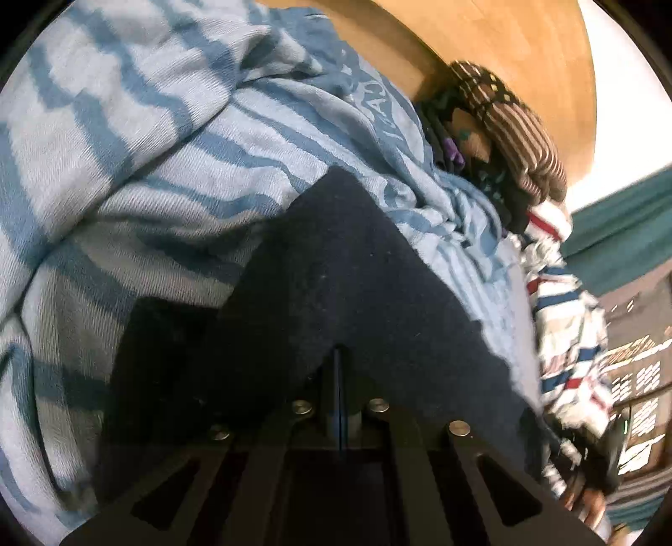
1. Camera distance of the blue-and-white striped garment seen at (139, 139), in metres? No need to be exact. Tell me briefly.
The distance from the camera to the blue-and-white striped garment seen at (139, 139) is 0.07 m.
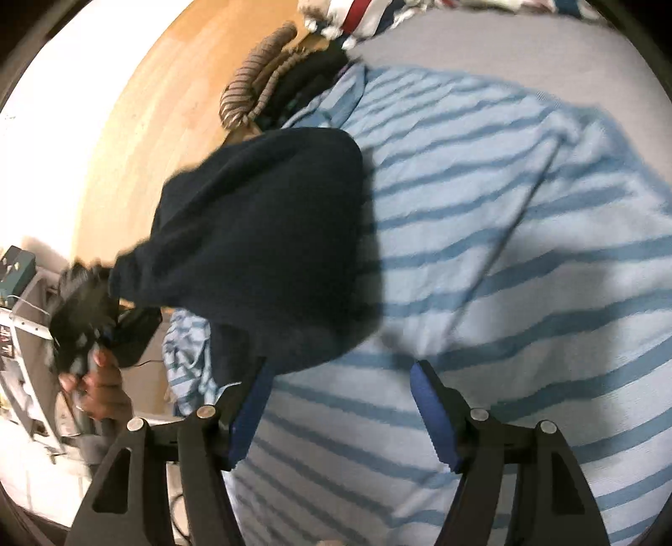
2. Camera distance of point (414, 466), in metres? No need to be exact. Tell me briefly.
The distance from the camera to point (414, 466) is 0.14 m.
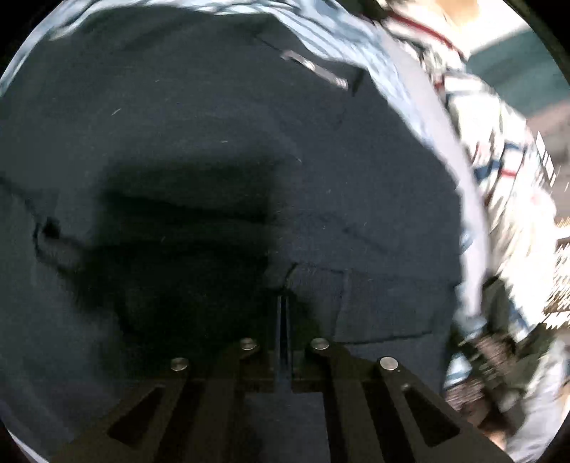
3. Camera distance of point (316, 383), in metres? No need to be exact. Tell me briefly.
The distance from the camera to point (316, 383) is 0.06 m.
